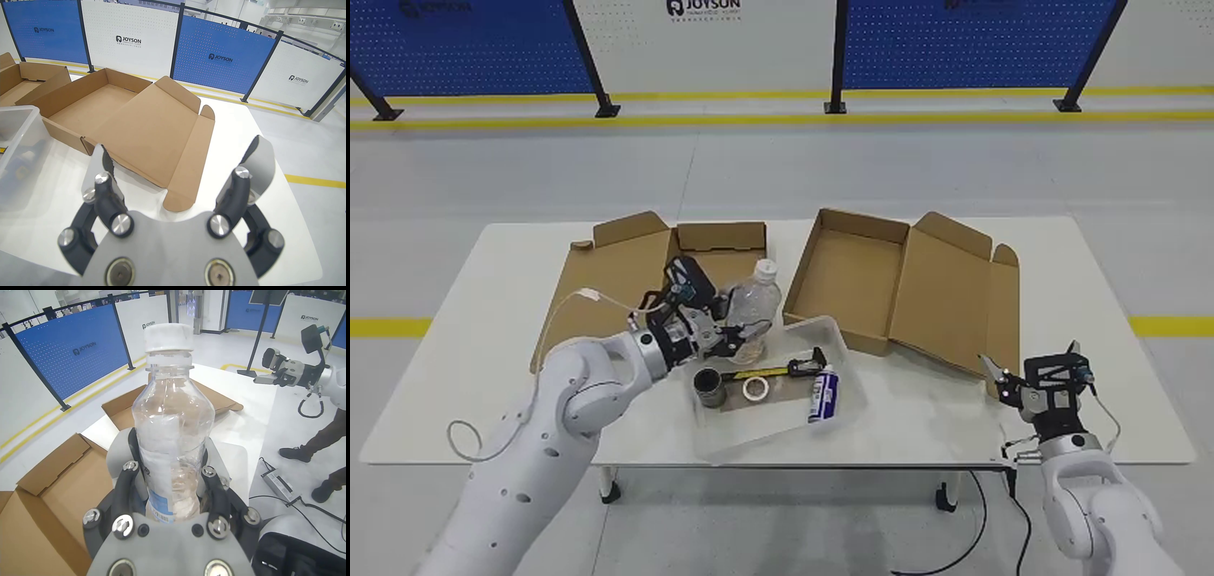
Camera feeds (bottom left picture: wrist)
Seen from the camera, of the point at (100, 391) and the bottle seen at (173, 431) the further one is the point at (100, 391).
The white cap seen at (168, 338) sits 7.7 centimetres from the camera.
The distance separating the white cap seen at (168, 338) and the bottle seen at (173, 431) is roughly 5.8 centimetres.
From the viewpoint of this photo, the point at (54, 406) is 190.4 centimetres away.
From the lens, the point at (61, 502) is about 34.0 centimetres away.
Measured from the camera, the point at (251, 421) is 49.1 centimetres away.
